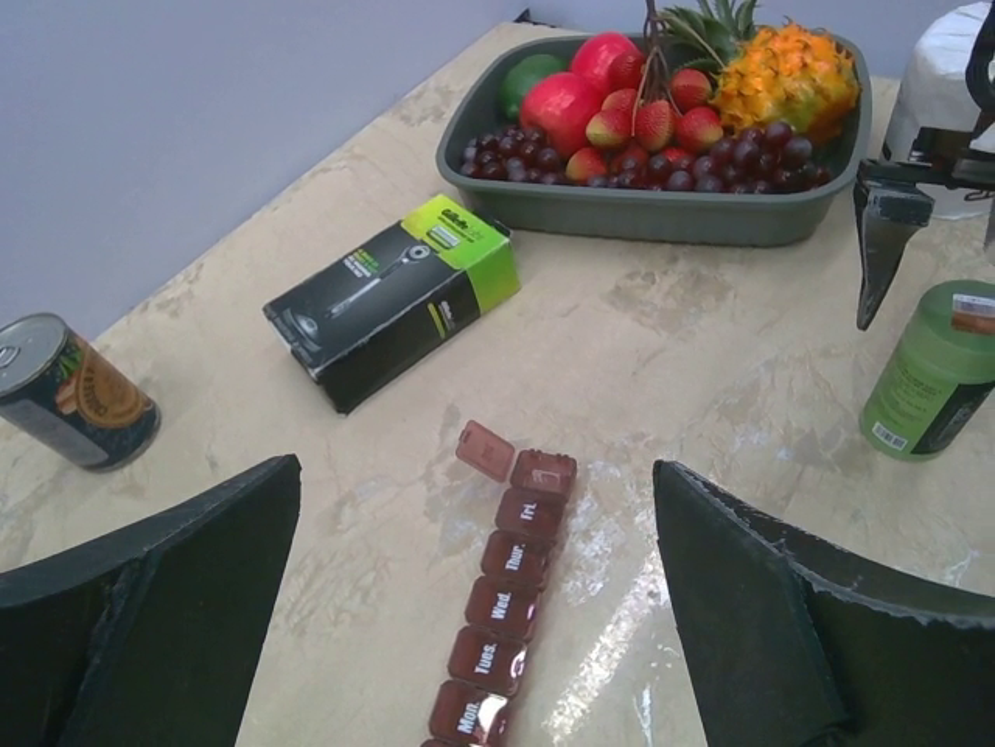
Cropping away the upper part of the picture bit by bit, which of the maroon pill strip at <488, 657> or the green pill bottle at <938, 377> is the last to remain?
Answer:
The maroon pill strip.
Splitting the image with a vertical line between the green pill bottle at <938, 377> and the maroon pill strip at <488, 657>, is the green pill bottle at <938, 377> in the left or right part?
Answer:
Right.
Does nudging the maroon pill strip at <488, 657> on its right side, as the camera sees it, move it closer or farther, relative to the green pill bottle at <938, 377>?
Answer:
Farther.
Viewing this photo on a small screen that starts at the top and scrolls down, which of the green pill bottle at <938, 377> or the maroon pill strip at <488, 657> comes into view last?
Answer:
The maroon pill strip.
